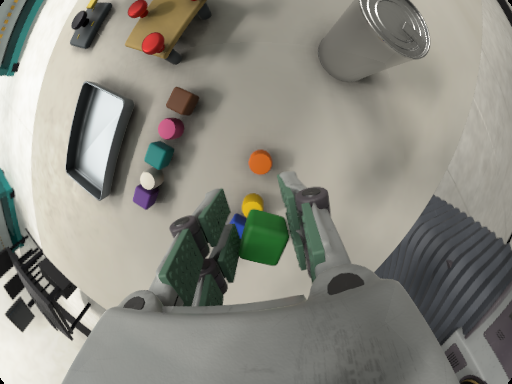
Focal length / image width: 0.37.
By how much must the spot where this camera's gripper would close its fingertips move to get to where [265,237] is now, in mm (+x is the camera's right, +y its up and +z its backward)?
(5, -9, 6)

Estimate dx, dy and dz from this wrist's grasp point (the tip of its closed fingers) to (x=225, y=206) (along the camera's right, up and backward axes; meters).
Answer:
(-0.023, 0.011, -0.006)

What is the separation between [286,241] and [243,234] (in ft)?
0.102

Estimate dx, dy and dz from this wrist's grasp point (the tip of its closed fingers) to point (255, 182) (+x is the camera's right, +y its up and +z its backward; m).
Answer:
(-0.002, 0.034, -0.137)

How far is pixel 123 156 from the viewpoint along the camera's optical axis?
0.835ft

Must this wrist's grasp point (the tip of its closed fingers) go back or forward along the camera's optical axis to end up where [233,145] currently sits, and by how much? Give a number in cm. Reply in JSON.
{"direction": "forward", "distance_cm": 12.0}

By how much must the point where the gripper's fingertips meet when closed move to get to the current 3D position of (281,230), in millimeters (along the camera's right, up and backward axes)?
(16, -5, 3)

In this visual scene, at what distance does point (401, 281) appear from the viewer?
0.498 metres

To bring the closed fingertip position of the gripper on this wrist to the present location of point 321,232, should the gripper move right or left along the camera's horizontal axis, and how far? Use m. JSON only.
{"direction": "right", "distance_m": 0.019}

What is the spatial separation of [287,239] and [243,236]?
30 millimetres

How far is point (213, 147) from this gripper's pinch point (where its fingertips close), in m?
0.157

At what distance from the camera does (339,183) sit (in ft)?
0.855

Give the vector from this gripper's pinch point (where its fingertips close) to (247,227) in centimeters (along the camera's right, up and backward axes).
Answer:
(-0.7, -0.2, 0.5)

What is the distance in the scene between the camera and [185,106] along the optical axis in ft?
0.666

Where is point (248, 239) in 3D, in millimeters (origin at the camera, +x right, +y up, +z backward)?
(-5, -31, -122)

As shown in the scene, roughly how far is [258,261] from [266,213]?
3.6 cm

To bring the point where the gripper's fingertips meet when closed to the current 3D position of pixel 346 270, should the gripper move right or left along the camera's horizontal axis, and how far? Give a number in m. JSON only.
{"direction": "right", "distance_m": 0.020}

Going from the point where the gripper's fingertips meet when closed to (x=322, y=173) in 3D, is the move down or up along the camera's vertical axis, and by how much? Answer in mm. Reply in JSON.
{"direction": "up", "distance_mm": 47}

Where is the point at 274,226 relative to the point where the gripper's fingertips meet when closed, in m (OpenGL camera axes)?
(0.011, -0.002, 0.000)

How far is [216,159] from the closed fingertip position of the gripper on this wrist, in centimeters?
15.3
